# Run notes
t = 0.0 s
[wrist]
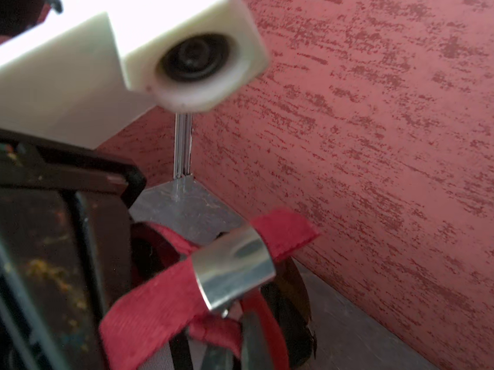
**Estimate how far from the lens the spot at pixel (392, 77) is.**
42.8 cm

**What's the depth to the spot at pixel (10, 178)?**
7.6 cm

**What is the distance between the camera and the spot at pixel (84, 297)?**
7.6 cm

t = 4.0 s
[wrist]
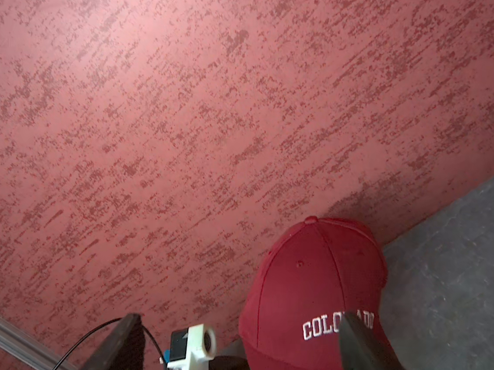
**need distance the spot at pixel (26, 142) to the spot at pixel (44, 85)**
10.9 cm

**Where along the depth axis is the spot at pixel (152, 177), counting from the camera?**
53.4 cm

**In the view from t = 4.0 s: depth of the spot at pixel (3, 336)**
71.6 cm

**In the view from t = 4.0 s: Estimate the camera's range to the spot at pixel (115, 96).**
46.5 cm

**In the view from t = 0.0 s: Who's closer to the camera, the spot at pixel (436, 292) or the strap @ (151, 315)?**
the strap @ (151, 315)

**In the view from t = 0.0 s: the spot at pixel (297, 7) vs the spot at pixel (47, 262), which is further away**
the spot at pixel (297, 7)

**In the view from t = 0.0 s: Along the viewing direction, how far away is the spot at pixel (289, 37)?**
53.0 cm

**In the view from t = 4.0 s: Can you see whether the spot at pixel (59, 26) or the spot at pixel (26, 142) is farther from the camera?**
the spot at pixel (26, 142)

